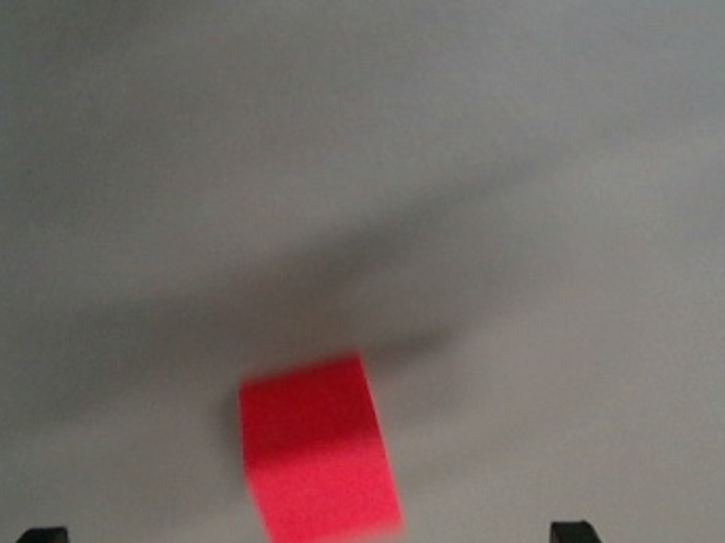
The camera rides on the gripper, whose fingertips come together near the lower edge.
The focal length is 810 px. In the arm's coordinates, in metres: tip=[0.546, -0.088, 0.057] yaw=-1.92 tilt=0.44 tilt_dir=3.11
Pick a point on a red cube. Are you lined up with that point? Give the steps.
Red cube: pixel (313, 453)
Spot straight below the gripper: (286, 339)
Gap right in the image ~ 0.003 m
Gap up in the image ~ -0.015 m
Image right, in the arm's axes = (cos(yaw), sin(yaw)) = (cos(-1.92), sin(-1.92)) = (-0.342, -0.940)
Image up, in the arm's axes = (-sin(yaw), cos(yaw)) = (0.940, -0.342)
Move = gap right * image right + gap up * image up = 0.003 * (-0.342, -0.940) + (-0.015) * (0.940, -0.342) = (-0.015, 0.002) m
Goal = tip + move = (0.546, -0.088) + (-0.015, 0.002) = (0.531, -0.086) m
Length of the move = sqrt((-0.015)**2 + 0.002**2) = 0.015 m
Lined up (within 0.02 m)? 0.015 < 0.02, so yes
